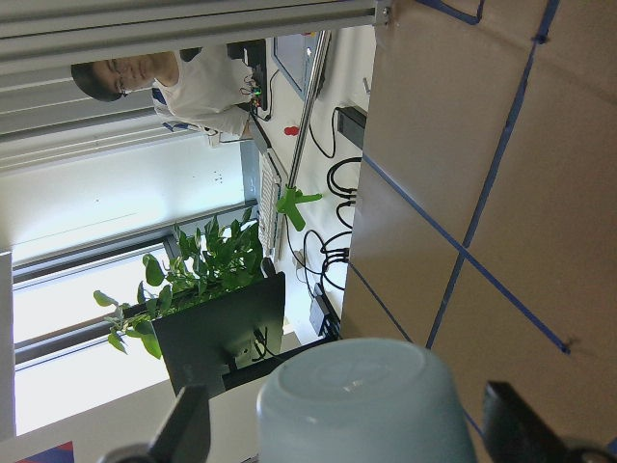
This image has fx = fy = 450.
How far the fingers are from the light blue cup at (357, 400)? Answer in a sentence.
The light blue cup at (357, 400) is 47 mm away.
